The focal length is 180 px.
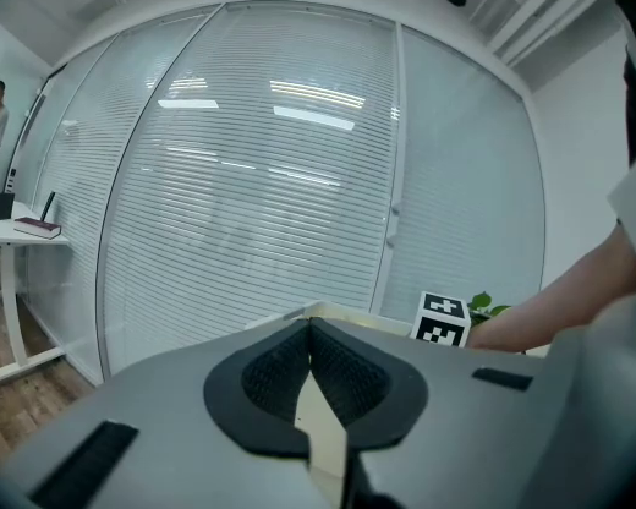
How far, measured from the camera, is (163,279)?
0.529m

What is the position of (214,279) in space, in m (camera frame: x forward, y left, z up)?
(0.546, 0.331, -0.086)

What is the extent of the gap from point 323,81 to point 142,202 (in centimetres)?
84.4

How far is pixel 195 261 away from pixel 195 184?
26.3cm

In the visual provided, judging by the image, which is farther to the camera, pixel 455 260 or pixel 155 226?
pixel 455 260

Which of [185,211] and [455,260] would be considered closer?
[185,211]

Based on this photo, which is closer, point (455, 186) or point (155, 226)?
point (155, 226)

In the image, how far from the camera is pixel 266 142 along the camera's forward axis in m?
0.536

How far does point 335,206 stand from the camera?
564mm

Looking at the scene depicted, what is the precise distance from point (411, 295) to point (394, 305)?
0.070 meters

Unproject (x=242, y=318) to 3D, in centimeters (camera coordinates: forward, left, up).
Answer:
(56.0, 24.0, -21.2)

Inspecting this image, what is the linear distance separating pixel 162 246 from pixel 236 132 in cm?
48.0

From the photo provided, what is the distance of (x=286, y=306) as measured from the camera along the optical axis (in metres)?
0.569

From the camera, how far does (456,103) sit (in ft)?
1.952

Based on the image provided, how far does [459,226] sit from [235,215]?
80.2 centimetres

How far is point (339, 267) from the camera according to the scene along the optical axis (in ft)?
1.882

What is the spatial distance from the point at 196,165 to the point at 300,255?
1.572 feet

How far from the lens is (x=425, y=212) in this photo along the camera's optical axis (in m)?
0.587

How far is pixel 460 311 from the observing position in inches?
7.53

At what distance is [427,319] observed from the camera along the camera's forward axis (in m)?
0.192

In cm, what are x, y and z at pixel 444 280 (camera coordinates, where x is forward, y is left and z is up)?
(60.2, -45.8, -10.3)
